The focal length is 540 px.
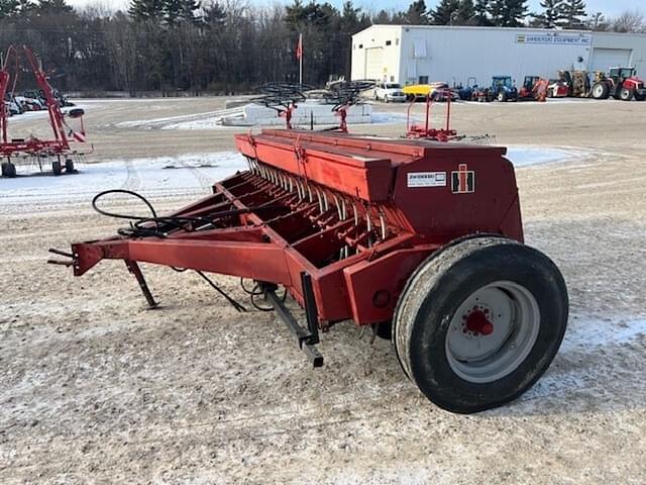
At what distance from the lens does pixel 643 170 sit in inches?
417

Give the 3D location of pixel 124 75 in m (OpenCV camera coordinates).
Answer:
(-22.77, -19.18, 61.91)

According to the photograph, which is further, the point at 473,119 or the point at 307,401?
the point at 473,119

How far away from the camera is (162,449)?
8.25 ft

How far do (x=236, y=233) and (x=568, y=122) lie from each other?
76.4 ft

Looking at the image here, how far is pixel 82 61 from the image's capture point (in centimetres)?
6388

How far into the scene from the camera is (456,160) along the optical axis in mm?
2740

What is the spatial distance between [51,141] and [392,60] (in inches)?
1745

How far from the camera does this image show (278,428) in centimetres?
266

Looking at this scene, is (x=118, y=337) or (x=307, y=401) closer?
(x=307, y=401)

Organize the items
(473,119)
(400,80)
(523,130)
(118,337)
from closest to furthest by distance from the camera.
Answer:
(118,337)
(523,130)
(473,119)
(400,80)

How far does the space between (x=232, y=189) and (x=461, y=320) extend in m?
3.07

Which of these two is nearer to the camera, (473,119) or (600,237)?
(600,237)

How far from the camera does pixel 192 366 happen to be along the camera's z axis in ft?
10.6

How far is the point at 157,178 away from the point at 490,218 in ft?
26.9

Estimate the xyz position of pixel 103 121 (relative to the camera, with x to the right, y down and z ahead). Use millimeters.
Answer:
(-10546, -5794, 25906)

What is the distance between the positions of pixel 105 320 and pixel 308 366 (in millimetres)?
1612

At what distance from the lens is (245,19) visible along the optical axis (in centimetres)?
7256

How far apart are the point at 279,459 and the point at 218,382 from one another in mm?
751

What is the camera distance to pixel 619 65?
5566 centimetres

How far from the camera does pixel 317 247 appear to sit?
3369mm

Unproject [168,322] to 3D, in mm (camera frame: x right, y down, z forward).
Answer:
(-1104, 572, 3842)

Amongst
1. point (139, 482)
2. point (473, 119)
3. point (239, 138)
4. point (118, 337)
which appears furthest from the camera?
point (473, 119)
